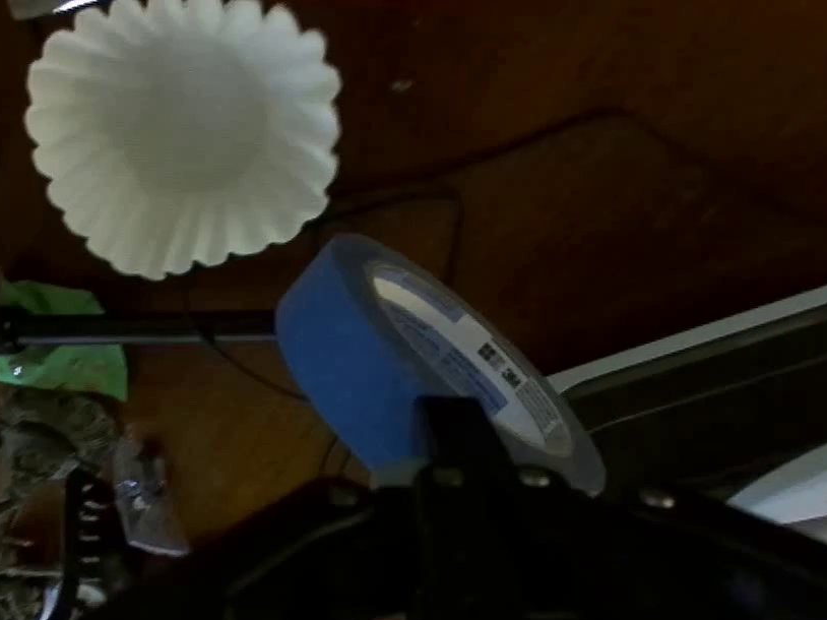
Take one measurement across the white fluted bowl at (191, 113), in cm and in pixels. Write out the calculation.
Physical size ~ 15.3 cm
Opposite edges: (32, 140), (337, 140)
Size in the image = 337 - 32 = 305 px
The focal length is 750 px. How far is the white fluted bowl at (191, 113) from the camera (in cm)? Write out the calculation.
Distance = focal length * physical size / size in the image = 750 * 15.3 / 305 = 37.6 cm
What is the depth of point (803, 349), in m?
0.39
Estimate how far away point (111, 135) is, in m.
0.41
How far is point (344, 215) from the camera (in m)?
0.45
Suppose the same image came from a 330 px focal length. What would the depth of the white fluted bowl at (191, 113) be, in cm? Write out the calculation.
Distance = focal length * physical size / size in the image = 330 * 15.3 / 305 = 16.6 cm
